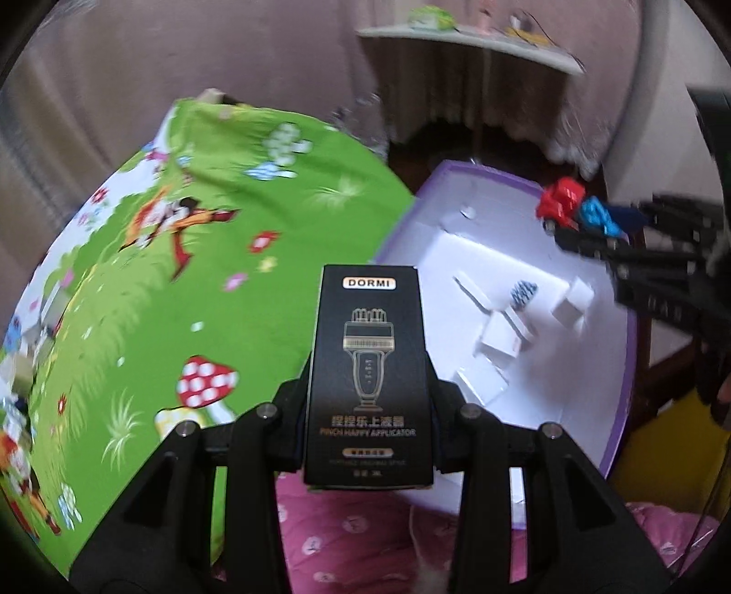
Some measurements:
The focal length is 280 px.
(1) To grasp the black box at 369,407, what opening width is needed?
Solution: 3.7 cm
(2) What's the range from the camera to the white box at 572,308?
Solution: 27.3 cm
